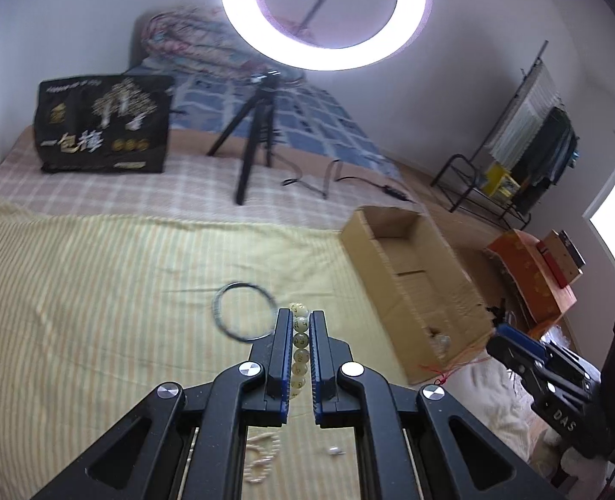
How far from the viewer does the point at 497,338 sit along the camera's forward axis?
0.153 metres

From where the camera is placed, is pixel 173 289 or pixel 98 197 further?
pixel 98 197

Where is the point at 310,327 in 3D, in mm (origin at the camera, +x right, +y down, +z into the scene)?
(1, 32, 107)

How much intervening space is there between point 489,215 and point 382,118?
1633 millimetres

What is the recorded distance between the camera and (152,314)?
0.715 feet

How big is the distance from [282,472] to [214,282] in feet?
0.674

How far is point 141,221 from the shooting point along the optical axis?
10.81 inches

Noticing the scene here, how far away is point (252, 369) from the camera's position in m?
0.078

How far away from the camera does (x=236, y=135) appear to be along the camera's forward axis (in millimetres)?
547

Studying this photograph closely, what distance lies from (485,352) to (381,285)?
10.97 inches

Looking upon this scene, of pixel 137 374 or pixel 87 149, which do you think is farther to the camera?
pixel 87 149

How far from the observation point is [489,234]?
75.19 inches

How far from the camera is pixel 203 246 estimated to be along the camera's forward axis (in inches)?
11.66

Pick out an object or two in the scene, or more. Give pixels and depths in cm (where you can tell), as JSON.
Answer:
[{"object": "black ring bangle", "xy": [243, 312]}, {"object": "pale green bead bracelet", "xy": [300, 348]}, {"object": "small earring", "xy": [335, 451], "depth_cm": 19.7}, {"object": "white pearl strand", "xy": [264, 459]}]

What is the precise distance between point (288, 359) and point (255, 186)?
0.370 meters

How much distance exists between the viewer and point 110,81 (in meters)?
0.226

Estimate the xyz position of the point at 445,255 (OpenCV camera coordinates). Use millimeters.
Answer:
(239, 9, 411)

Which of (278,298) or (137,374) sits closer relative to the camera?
(137,374)
